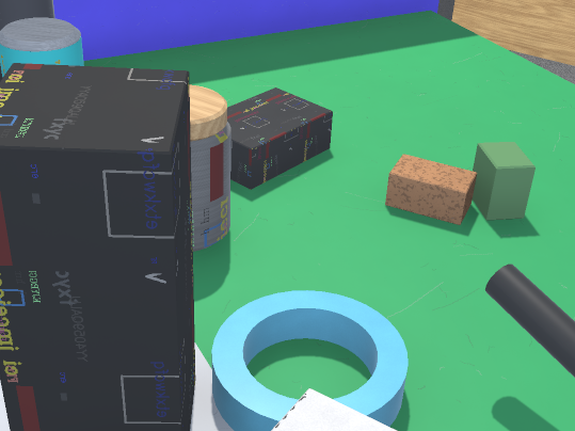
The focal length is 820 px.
Along the viewing axis, the surface at (479, 251) lies beyond the surface at (68, 148) by 29.2 cm.
The camera sees the box located at (430, 189) at a depth of 61.8 cm.
The image puts the surface at (374, 317) at a depth of 48.8 cm.
